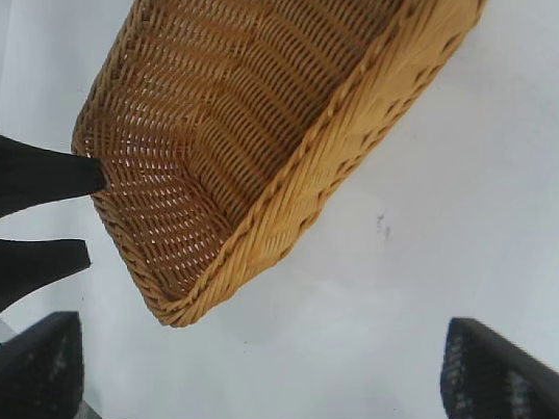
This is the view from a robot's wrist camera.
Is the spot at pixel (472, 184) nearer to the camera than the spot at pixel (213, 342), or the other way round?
The spot at pixel (472, 184).
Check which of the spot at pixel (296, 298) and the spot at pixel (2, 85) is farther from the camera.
The spot at pixel (2, 85).
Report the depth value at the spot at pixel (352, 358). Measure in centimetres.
31.6 cm.
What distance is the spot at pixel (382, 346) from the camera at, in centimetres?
30.4 cm.
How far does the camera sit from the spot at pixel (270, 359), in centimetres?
35.6 cm.
